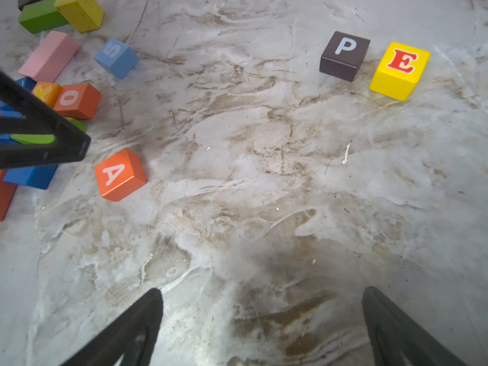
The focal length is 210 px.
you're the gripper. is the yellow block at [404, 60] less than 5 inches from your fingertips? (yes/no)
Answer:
no
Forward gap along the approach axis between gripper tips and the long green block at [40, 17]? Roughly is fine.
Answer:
~25 centimetres
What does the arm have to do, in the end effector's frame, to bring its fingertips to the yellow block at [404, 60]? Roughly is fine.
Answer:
right by 10 centimetres, then up by 9 centimetres, then forward by 11 centimetres
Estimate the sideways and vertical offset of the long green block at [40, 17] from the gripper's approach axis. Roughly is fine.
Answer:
left by 28 centimetres, then up by 14 centimetres
